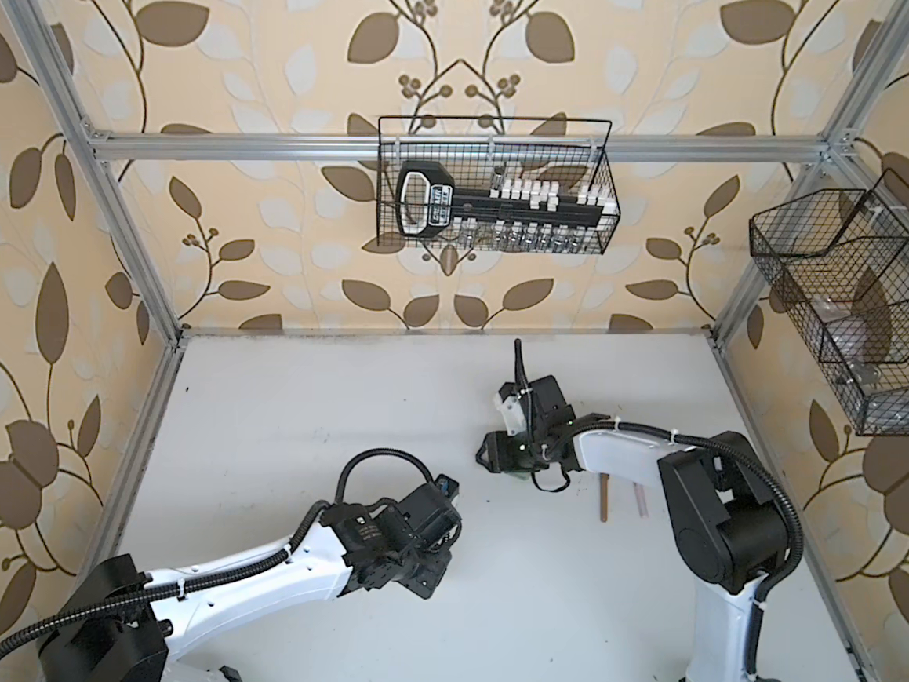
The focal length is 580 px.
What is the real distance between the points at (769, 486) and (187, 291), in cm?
107.3
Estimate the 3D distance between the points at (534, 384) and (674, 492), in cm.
29.9
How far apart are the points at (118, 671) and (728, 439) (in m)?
0.569
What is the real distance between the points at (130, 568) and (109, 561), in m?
0.018
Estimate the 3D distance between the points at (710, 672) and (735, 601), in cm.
12.7
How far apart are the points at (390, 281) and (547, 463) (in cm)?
54.0
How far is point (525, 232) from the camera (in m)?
0.889
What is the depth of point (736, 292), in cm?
117.0
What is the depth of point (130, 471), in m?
1.073
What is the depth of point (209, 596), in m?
0.464
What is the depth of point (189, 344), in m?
1.224
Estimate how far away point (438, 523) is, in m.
0.633
